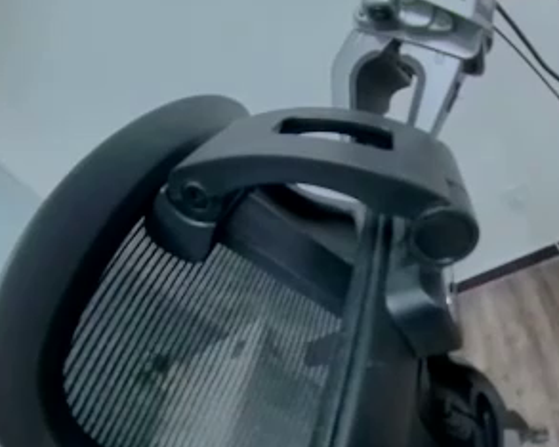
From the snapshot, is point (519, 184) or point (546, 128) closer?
point (546, 128)

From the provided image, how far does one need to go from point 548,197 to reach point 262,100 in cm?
105.1

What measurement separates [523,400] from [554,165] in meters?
0.814

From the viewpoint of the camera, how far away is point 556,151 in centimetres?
75.2

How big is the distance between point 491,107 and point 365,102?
807 millimetres

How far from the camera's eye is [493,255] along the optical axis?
1006 millimetres

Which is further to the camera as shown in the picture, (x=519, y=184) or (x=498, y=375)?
(x=519, y=184)

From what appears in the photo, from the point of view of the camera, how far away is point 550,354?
2.099ft

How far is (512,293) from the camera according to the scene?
3.040ft

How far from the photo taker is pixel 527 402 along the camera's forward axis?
1.908ft

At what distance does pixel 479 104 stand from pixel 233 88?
0.765 m

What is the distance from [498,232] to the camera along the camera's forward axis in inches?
37.52

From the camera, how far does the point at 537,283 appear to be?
0.871 metres

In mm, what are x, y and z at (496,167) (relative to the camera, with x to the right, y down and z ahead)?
(714, -240, 855)

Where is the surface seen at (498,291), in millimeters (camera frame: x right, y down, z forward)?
(912, 226, 981)

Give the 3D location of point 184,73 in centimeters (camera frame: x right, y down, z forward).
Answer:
(-32.2, -51.7, 99.7)

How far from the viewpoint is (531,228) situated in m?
0.898

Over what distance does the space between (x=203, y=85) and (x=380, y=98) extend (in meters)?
0.878

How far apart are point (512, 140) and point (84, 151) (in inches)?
64.77

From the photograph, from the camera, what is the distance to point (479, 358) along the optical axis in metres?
0.829
